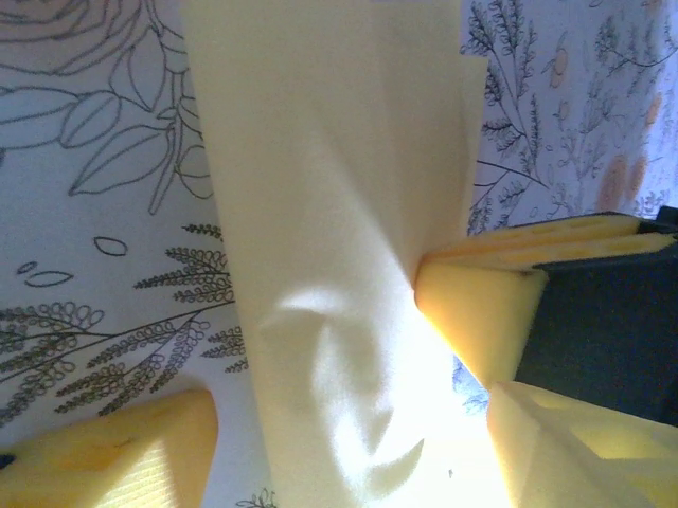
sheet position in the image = (328, 212)
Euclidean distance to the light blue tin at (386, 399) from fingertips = Not in this picture
